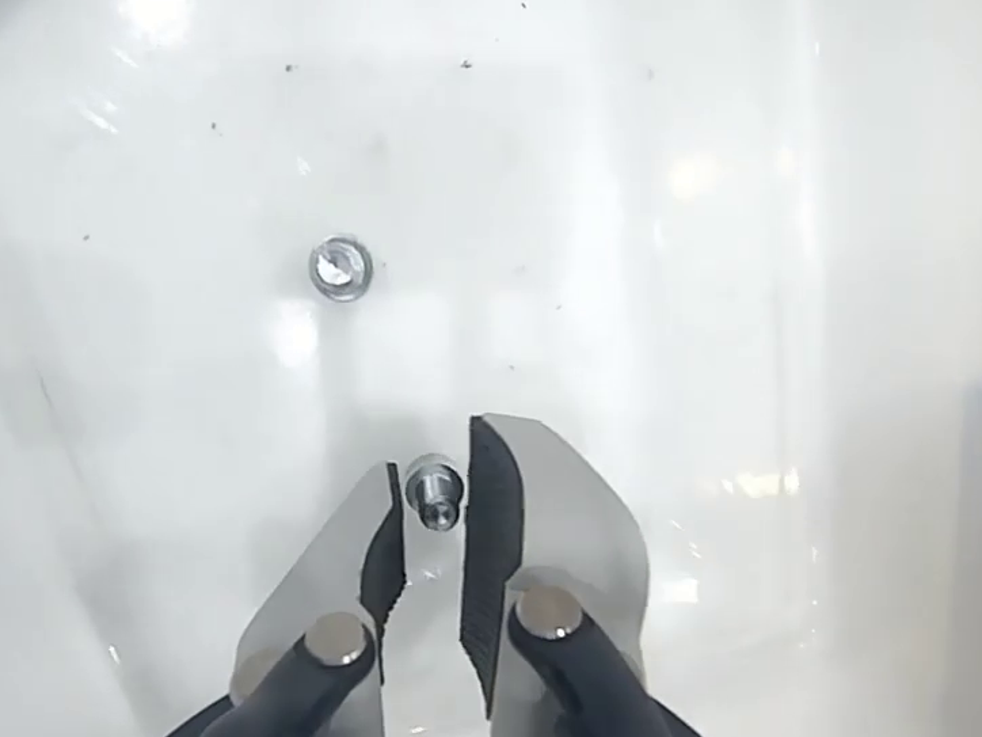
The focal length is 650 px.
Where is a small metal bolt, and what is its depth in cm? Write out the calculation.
Location: (433, 504)
Edge pixels: (434, 455), (434, 531)
Span in pixels = 531 - 455 = 76 px
Actual span ≈ 1.4 cm
Depth = focal length * actual span / span in pixels = 650 * 1.4 / 76 = 12.0 cm
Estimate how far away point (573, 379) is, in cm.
14.9
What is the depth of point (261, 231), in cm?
13.2
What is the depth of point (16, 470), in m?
0.138
